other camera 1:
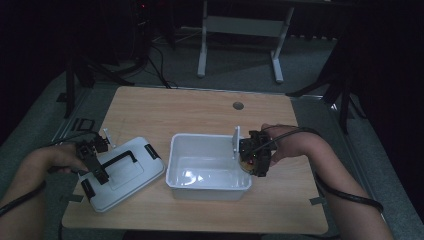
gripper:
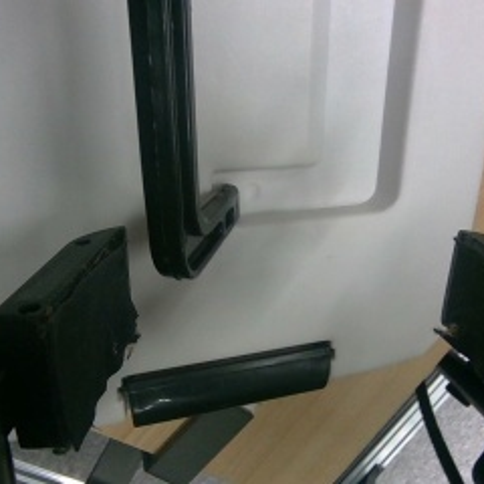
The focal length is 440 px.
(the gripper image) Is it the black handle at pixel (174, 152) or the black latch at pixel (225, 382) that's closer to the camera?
The black handle

